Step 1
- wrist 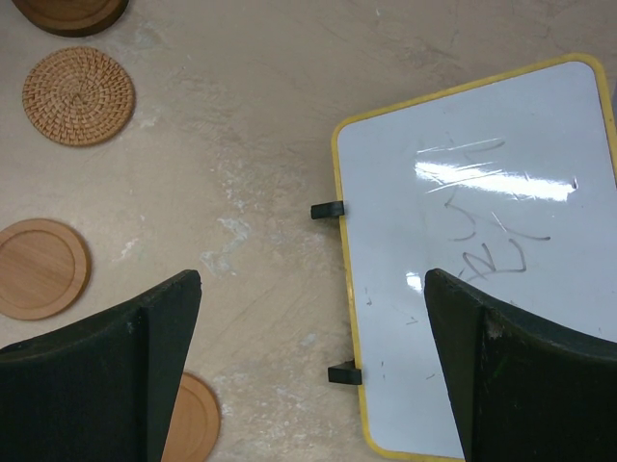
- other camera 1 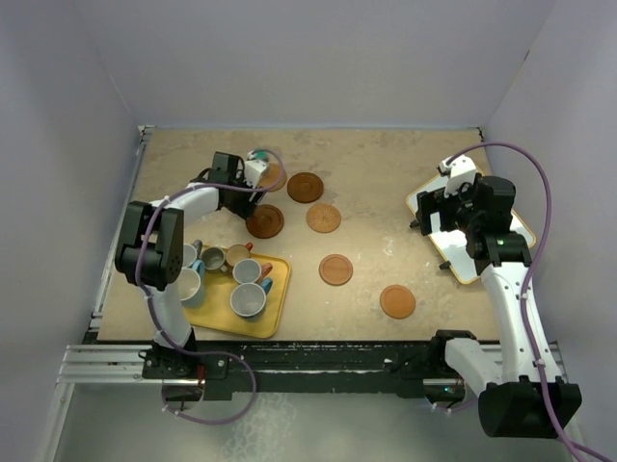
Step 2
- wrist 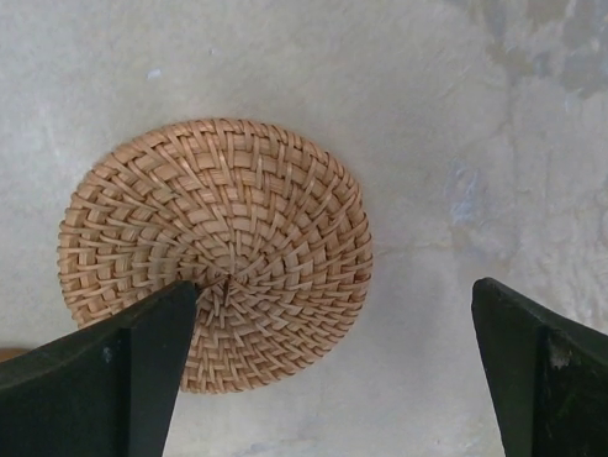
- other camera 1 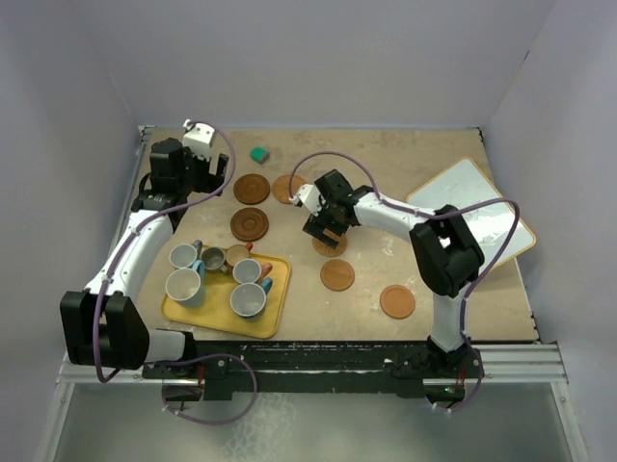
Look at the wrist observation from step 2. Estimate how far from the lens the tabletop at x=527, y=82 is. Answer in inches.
5.8 in
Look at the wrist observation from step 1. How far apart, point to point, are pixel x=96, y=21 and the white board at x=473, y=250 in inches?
16.0 in
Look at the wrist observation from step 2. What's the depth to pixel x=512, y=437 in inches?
4.4 in
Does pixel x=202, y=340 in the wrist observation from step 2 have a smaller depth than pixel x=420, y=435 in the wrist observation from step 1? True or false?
true
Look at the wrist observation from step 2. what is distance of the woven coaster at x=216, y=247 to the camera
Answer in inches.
5.9 in
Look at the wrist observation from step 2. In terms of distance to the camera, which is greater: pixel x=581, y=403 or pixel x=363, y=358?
pixel x=363, y=358
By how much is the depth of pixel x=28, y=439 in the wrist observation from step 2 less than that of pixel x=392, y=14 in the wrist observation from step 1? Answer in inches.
13.4 in
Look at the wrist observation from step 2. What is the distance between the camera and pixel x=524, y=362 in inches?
4.1 in
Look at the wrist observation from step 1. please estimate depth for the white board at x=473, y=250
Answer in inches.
11.6 in
